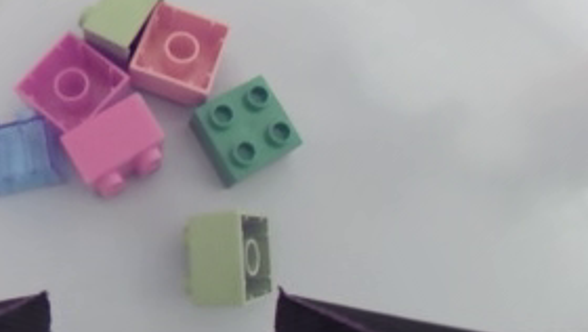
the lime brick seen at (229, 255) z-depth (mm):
154
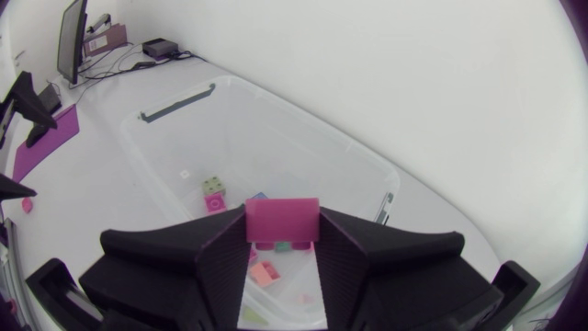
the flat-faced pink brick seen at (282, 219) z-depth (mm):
84
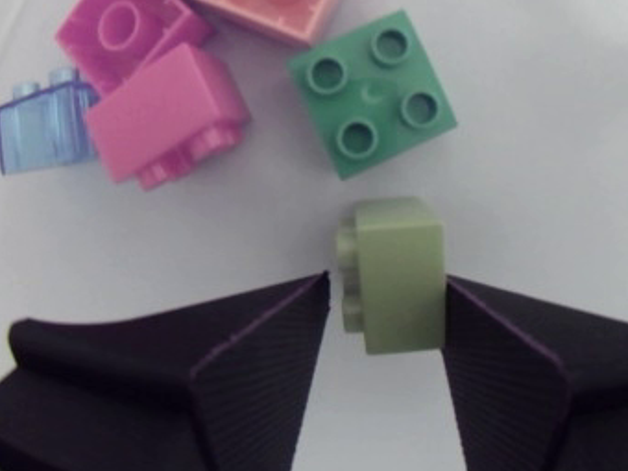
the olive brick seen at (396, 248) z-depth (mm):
85
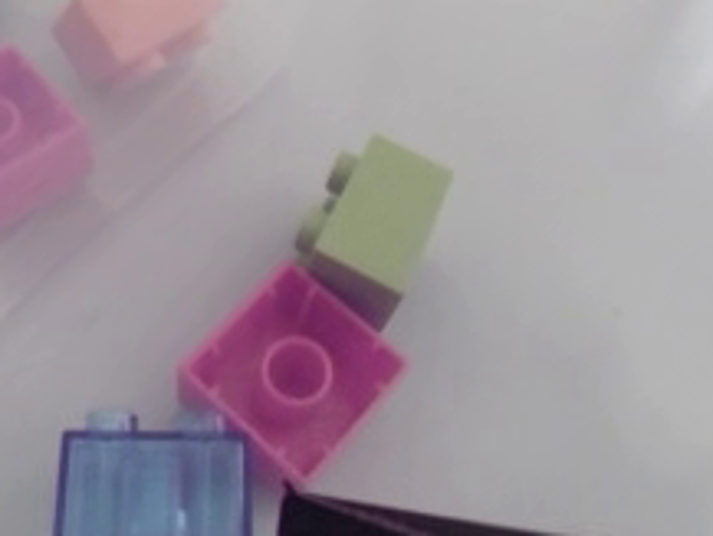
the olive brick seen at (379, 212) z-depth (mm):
143
